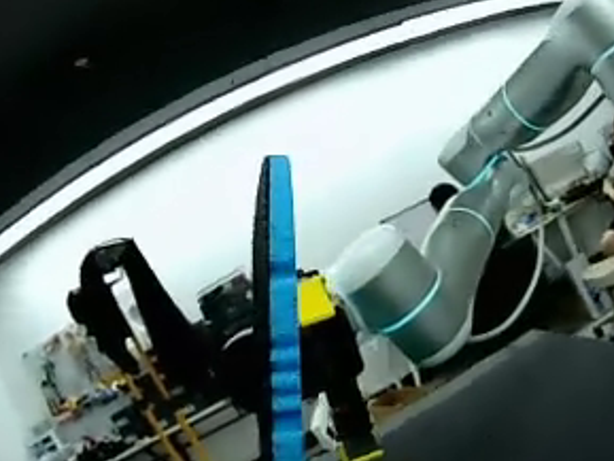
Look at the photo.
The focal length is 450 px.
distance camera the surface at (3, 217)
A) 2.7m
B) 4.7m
A
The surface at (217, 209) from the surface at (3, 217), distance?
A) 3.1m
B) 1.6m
B
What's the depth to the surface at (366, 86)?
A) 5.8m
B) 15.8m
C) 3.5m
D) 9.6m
C
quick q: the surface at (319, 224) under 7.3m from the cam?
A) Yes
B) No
A
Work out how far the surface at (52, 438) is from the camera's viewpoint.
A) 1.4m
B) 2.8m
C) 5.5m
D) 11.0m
B
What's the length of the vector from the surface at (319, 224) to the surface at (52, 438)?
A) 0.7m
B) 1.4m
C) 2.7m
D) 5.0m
C
